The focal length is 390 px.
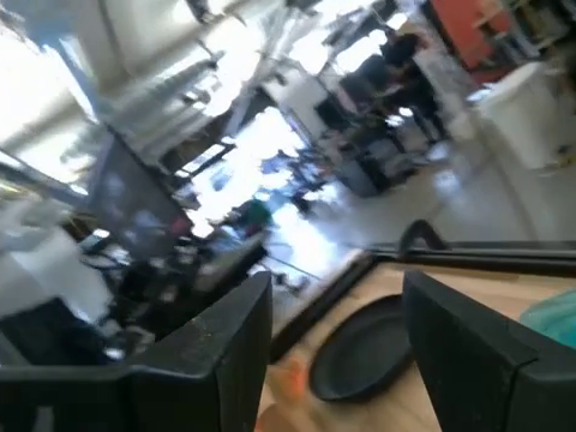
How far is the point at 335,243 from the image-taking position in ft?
14.88

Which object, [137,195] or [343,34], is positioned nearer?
[137,195]

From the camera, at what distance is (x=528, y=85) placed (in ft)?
8.40

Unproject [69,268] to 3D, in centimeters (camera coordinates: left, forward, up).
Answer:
(285.2, 516.7, -68.3)

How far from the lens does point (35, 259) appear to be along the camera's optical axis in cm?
504.8

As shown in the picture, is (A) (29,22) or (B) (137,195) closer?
(B) (137,195)

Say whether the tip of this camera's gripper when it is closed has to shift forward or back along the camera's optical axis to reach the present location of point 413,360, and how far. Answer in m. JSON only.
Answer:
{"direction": "forward", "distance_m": 0.366}

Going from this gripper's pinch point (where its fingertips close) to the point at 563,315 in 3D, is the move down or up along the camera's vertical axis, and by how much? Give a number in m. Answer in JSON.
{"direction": "down", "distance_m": 0.080}

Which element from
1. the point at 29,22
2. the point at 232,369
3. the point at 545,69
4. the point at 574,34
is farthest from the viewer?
the point at 29,22

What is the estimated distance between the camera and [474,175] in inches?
136.01

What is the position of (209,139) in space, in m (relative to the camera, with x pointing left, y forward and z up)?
(1.045, 5.264, 1.018)

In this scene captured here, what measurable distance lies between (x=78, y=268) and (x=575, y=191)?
17.773 feet

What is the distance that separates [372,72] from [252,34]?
1.60 meters

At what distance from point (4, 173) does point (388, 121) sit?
14.305ft

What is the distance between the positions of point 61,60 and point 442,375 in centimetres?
438.9

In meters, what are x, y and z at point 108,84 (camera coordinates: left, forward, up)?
(2.014, 4.457, 1.479)

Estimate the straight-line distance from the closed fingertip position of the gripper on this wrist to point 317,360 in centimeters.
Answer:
52.5

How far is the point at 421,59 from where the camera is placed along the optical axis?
4439 mm

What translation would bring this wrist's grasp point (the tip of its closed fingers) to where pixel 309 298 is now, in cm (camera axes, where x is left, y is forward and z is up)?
(-3.2, 75.9, -16.5)

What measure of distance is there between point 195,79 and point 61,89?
59.76 inches

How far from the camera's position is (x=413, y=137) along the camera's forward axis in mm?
4760

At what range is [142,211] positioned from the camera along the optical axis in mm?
1232

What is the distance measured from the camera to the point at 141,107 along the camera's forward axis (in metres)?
4.82

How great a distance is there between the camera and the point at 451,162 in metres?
4.24

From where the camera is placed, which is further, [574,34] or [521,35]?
[521,35]

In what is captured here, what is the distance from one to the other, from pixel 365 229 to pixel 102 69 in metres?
3.31

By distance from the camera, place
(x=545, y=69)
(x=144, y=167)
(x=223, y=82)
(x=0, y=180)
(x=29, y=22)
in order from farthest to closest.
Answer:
(x=223, y=82) > (x=0, y=180) > (x=29, y=22) > (x=545, y=69) > (x=144, y=167)
